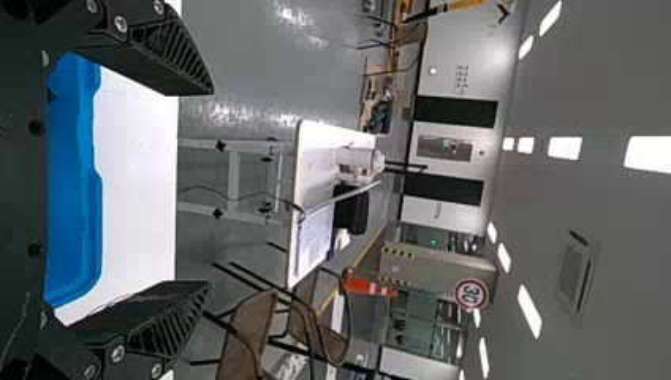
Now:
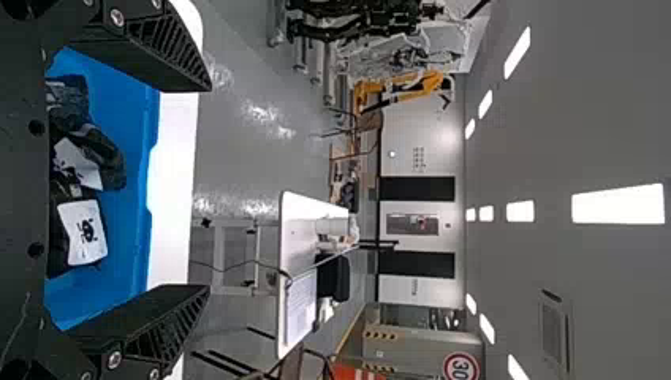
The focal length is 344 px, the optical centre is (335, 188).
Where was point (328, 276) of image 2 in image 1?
[345, 208]
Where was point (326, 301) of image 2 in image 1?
[343, 231]
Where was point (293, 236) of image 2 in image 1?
[310, 167]
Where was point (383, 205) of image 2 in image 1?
[417, 126]
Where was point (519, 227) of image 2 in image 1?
[560, 163]
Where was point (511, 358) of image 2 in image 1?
[523, 288]
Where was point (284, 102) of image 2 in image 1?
[316, 6]
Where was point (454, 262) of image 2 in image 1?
[482, 190]
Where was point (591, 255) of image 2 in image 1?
[634, 204]
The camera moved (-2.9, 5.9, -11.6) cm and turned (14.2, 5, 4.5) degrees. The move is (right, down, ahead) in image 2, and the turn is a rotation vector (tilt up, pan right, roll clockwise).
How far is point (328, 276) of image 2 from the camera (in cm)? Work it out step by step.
Same point in image 1: (345, 208)
Lens distortion: small
Without the rotation = (345, 208) rotated by (-14.2, -5, -4.5) degrees = (320, 297)
Disparity in y = 297 - 276 = 21 px
Pixels from centre = 297 - 188 = 109 px
Depth = (focal length * move down - pixels from centre * move ahead) / disparity = (344 * 5.9 - 109 * (-11.6)) / 21 = (2029.6 - (-1264.4)) / 21 = 3294 / 21 = 156.9 cm
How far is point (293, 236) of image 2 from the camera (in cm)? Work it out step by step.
Same point in image 1: (310, 167)
Lens distortion: small
Without the rotation = (310, 167) rotated by (-14.2, -5, -4.5) degrees = (281, 257)
Disparity in y = 257 - 236 = 21 px
Pixels from centre = 257 - 188 = 69 px
Depth = (focal length * move down - pixels from centre * move ahead) / disparity = (344 * 5.9 - 69 * (-11.6)) / 21 = (2029.6 - (-800.4)) / 21 = 2830 / 21 = 134.8 cm
